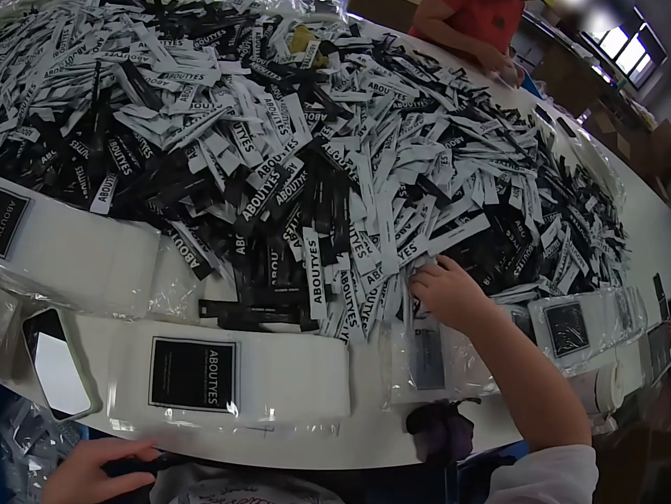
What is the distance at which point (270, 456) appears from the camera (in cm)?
32.8

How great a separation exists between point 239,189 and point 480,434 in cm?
66.0

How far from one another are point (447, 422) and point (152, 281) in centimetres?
43.3

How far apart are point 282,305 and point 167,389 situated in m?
0.186

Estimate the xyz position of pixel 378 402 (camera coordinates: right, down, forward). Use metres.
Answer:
(0.062, 0.207, 0.409)

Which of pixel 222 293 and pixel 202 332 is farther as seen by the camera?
pixel 222 293

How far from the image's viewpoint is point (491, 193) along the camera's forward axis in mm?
481

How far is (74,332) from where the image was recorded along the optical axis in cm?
31.8

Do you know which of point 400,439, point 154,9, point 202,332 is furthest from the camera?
point 154,9

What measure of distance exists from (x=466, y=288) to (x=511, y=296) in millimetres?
133

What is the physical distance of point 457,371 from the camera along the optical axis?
1.280 feet

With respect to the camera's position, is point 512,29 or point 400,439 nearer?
point 400,439

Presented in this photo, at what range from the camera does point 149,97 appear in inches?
15.35

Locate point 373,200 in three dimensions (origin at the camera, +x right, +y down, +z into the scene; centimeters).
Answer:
(5.6, -7.5, 47.0)

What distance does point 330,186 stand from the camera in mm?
459

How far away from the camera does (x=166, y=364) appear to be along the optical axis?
0.323 m

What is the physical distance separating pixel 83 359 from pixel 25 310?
11.3 centimetres

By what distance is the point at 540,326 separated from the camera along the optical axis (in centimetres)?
42.5

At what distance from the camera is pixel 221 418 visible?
0.321 meters

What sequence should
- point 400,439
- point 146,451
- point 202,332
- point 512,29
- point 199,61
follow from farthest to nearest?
point 512,29, point 199,61, point 400,439, point 202,332, point 146,451

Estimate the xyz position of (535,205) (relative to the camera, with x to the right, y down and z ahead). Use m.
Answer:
(0.373, -0.078, 0.509)

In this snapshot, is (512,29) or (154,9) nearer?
(154,9)

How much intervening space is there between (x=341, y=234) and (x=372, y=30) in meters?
0.698
